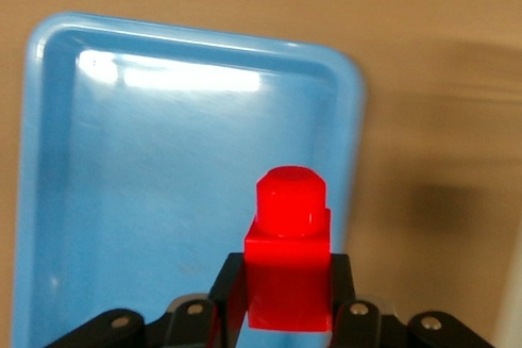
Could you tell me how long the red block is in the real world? 0.061 m
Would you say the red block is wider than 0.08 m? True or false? false
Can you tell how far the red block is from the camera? 0.146 m
